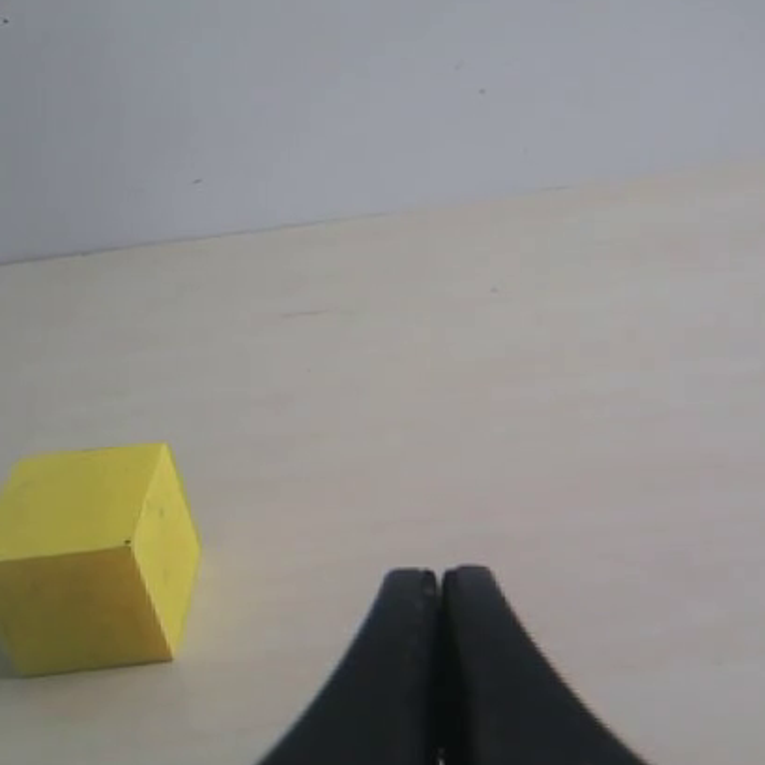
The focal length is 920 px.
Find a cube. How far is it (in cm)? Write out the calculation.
Pixel: (85, 558)
Edge pixels: (72, 452), (92, 670)
Apparent span = √((92 − 72)² + (670 − 452)²) = 219 px
Real span ≈ 7.9 cm
Distance from the camera = focal length × real span ÷ apparent span = 920 × 7.9 ÷ 219 = 33.2 cm
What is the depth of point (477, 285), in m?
0.55
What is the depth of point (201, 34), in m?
0.59
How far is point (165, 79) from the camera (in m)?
0.60
